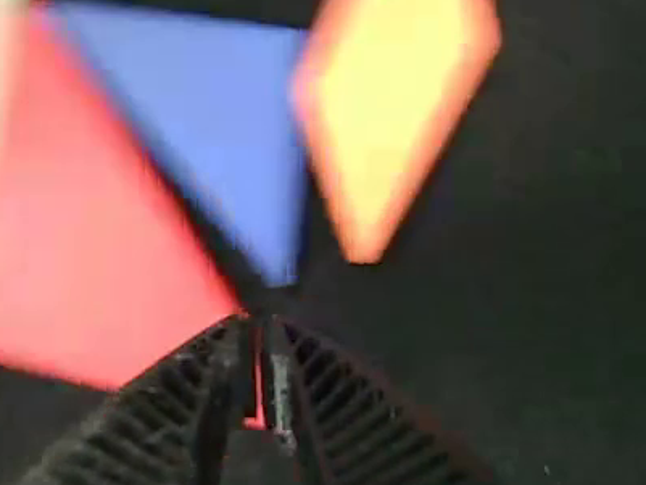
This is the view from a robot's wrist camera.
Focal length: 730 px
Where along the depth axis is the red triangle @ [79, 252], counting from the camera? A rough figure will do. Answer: about 14 centimeters
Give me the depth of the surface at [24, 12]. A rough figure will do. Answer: about 13 centimeters
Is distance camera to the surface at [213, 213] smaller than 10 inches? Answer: yep
